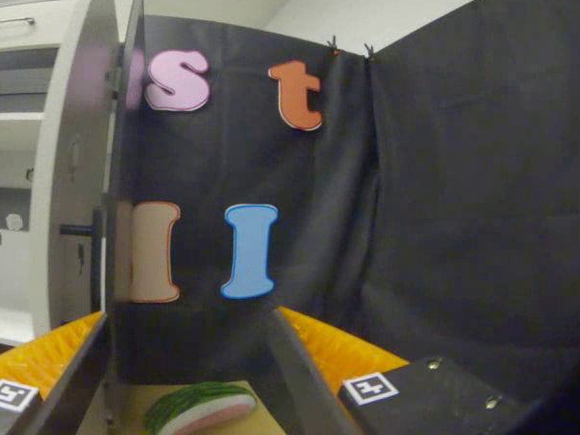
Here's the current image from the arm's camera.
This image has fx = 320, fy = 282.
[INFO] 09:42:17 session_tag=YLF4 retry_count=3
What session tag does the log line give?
YLF4
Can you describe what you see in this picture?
Two gripper fingers with orange pads point toward a black cloth backdrop with colorful cut-out letters on it, with a green, white and pink item on a yellowish surface below and pale shelving at the left.
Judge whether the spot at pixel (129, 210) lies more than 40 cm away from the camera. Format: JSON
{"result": true}
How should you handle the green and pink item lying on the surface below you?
Grip it gently around its middle and lift it slowly, in case it is soft.
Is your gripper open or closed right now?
It is open.
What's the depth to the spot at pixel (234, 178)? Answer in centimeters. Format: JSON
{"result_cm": 92.5}
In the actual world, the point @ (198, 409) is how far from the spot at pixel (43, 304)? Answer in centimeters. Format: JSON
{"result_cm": 58.5}
